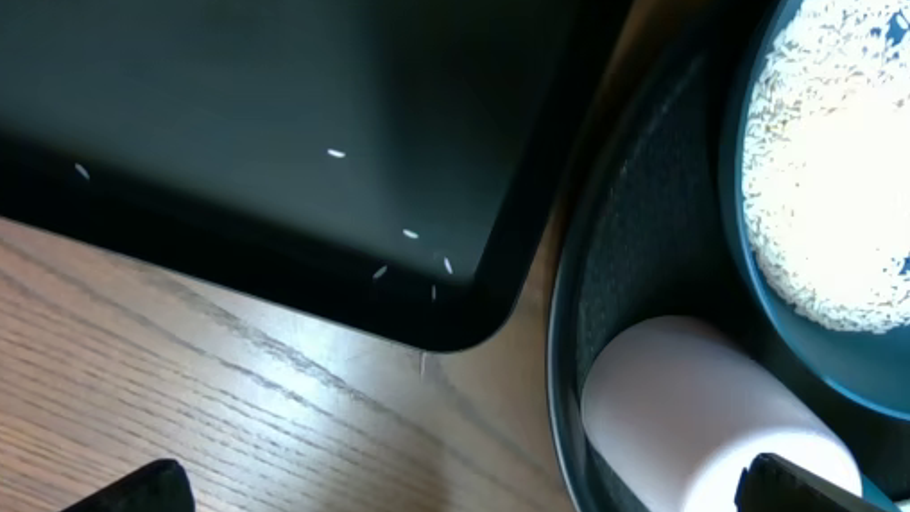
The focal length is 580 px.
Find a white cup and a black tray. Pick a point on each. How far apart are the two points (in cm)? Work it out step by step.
White cup: pixel (686, 409), depth ≈ 18.9 cm
Black tray: pixel (647, 265), depth ≈ 24.1 cm
Difference across the image ≈ 4.8 cm
Depth difference = 24.1 - 18.9 = 5.2 cm
Straight-line distance = √(difference across the image² + depth difference²) = √(4.8² + 5.2²) = 7.1 cm
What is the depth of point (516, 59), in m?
0.22
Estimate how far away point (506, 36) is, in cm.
21.6
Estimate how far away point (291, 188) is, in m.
0.22
